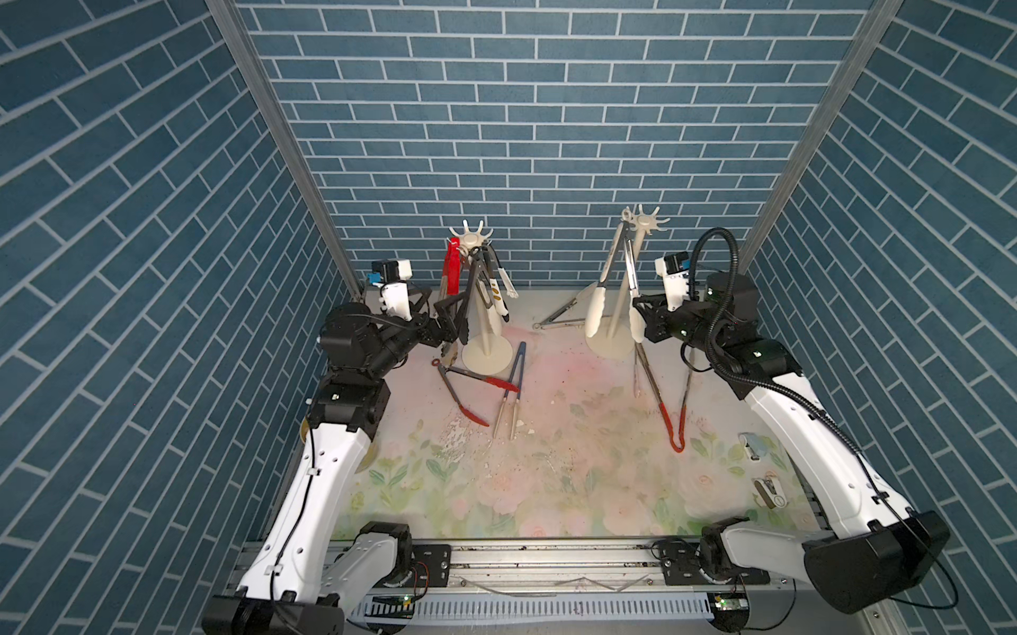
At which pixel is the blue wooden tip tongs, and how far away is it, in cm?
(522, 345), 108.1 cm
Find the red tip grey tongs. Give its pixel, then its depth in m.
(502, 384), 0.999 m
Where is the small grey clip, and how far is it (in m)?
(766, 493), 0.822 m
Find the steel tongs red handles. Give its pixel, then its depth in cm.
(679, 447), 90.2 cm
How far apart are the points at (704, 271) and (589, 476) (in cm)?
74.6
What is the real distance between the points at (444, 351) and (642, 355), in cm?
52.7
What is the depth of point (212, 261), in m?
0.693
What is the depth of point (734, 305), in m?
0.525
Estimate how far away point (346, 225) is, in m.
1.092
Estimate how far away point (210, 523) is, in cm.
68.7
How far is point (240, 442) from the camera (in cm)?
75.9
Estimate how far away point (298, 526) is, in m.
0.410
